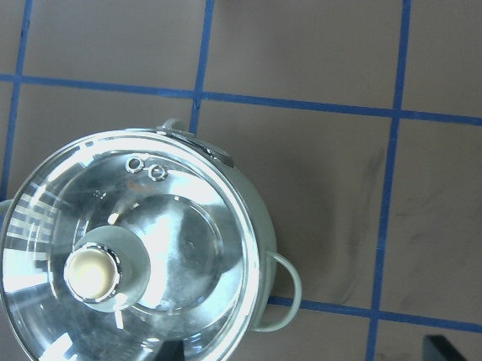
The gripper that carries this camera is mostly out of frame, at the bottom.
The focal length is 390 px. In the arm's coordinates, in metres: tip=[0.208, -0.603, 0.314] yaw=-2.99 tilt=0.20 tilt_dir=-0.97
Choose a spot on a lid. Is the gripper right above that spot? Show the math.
Lid: pixel (130, 254)
Going straight down, the gripper lands at: (305, 272)
Gap right in the picture ≈ -0.136 m
Gap up in the picture ≈ 0.032 m
Picture right, in the arm's axes = (cos(yaw), sin(yaw)) = (cos(-2.99), sin(-2.99)) = (-0.989, -0.151)
Picture up, in the arm's axes = (-sin(yaw), cos(yaw)) = (0.151, -0.989)
Move = gap right · picture right + gap up · picture up = -0.136 · (-0.989, -0.151) + 0.032 · (0.151, -0.989) = (0.139, -0.011) m
New position = tip + move = (0.208, -0.603) + (0.139, -0.011) = (0.347, -0.614) m
Length of the move = √(0.139² + (-0.011)²) = 0.139 m
Lined up (within 0.02 m)? 0.139 ≥ 0.02, so no
